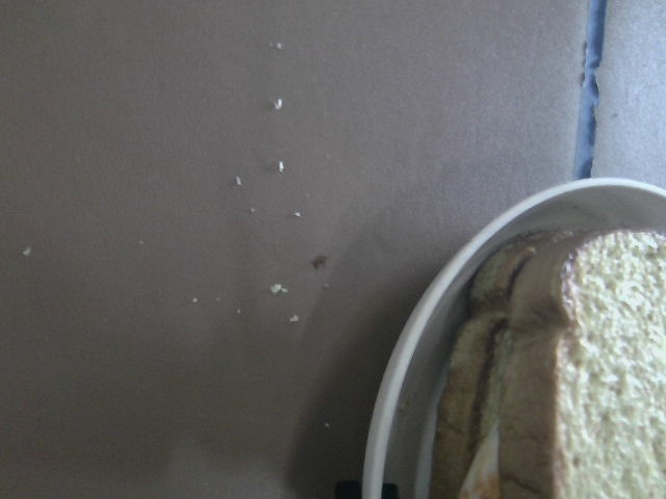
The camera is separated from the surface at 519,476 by 126 millimetres.
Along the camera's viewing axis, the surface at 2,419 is 123 millimetres out.
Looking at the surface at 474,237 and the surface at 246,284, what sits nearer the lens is the surface at 246,284.
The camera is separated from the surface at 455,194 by 176 millimetres.
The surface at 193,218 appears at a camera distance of 141 millimetres.
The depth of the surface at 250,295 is 147 millimetres.
